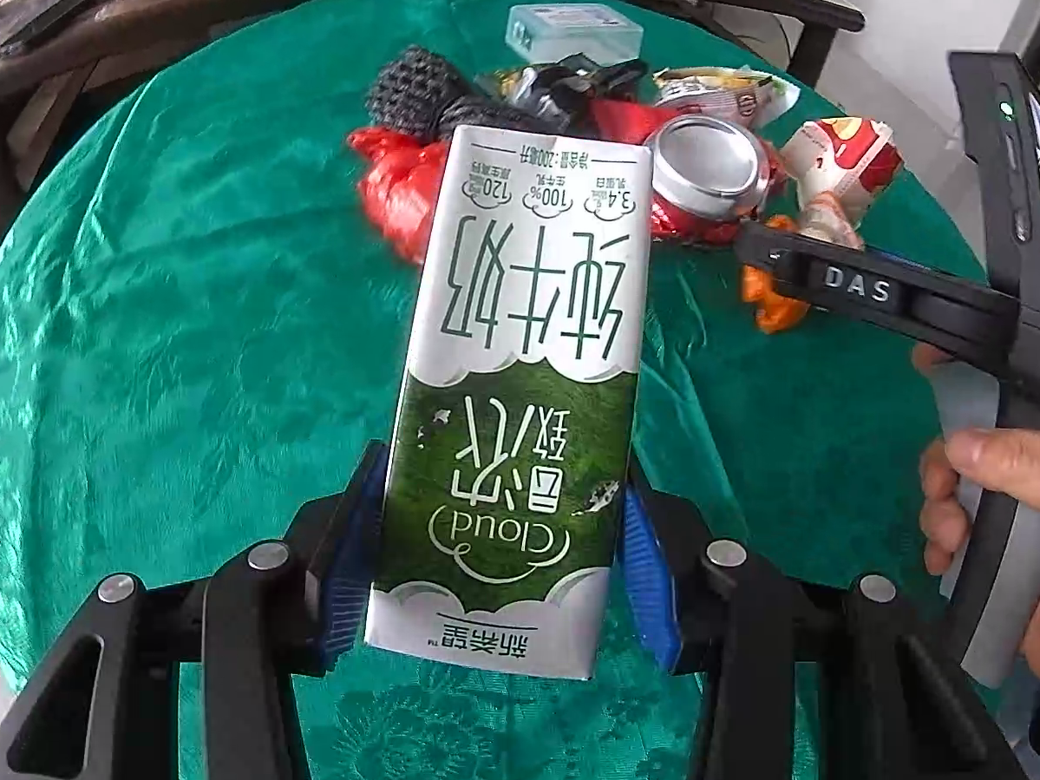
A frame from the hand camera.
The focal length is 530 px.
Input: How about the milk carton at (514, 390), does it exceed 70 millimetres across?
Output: no
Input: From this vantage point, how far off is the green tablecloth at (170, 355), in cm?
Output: That's 18.5 centimetres.
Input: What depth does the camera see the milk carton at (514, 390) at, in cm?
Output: About 10.3 centimetres from the camera.
